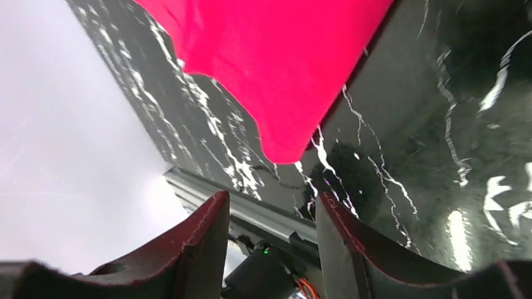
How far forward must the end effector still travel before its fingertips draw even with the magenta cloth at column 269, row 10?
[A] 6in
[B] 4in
B
